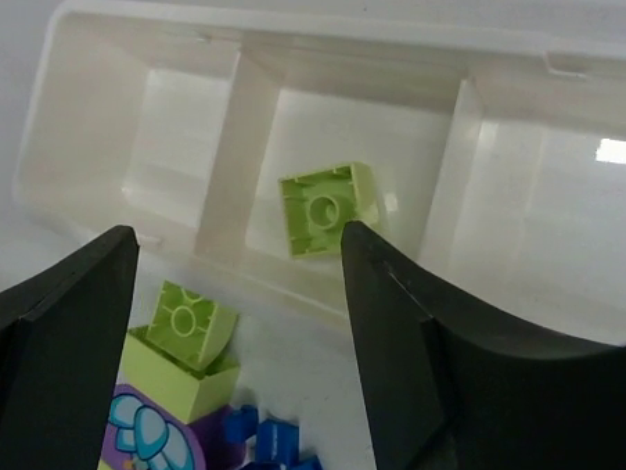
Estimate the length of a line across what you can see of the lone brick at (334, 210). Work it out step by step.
True size ≈ 3.4 cm
Endpoints: (285, 219), (376, 204)
Size in the image = sqrt((376 - 285)^2 + (219 - 204)^2) = 92 px
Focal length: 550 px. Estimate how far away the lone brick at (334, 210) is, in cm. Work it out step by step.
Distance from the camera = focal length * true size / size in the image = 550 * 3.4 / 92 = 20.3 cm
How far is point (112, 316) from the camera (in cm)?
12.3
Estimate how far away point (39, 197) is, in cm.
24.4
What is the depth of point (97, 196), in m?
0.270
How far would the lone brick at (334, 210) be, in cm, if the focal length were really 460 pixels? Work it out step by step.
Distance from the camera = focal length * true size / size in the image = 460 * 3.4 / 92 = 17.0 cm
